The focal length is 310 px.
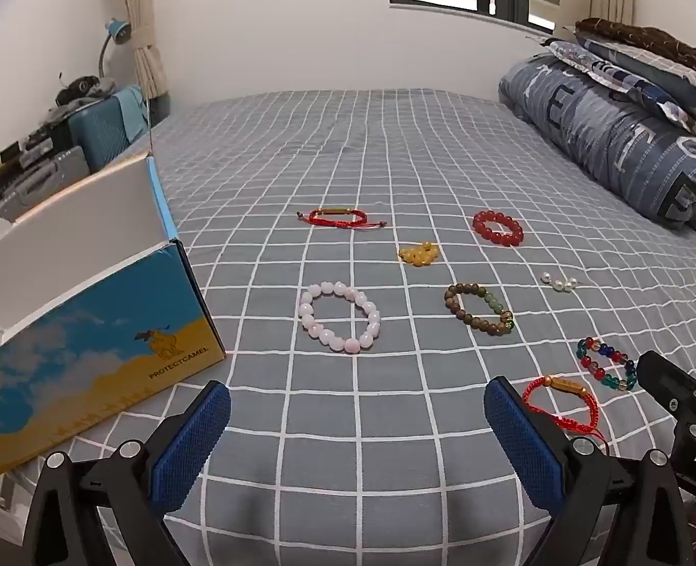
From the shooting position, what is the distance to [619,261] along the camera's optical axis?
1.051 feet

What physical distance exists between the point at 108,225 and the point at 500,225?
0.51 meters

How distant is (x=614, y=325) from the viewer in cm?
24.0

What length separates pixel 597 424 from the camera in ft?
0.54

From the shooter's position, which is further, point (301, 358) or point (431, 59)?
point (431, 59)

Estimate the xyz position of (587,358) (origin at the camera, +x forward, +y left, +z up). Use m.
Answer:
(0.214, -0.214, -0.065)

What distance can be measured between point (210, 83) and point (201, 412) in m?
1.40

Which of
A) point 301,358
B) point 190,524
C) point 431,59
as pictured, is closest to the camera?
point 190,524

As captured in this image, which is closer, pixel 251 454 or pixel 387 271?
pixel 251 454

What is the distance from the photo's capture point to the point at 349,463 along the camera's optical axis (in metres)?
0.17

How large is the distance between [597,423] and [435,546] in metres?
0.15

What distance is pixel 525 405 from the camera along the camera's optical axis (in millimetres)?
81

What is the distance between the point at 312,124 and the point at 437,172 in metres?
0.47

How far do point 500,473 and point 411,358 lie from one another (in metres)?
0.11

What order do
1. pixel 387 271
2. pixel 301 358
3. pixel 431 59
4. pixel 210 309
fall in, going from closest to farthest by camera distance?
pixel 301 358 < pixel 210 309 < pixel 387 271 < pixel 431 59

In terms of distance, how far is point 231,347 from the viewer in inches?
9.68

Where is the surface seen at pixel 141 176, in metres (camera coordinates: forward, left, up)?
(0.297, 0.245, 0.128)

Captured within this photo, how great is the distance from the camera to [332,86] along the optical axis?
1.06 meters

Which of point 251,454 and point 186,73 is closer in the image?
point 251,454

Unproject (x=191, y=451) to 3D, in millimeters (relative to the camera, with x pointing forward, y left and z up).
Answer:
(74, 47, -49)

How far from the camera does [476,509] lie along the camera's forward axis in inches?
5.31

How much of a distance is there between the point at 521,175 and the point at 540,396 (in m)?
0.54

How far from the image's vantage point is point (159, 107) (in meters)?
1.06
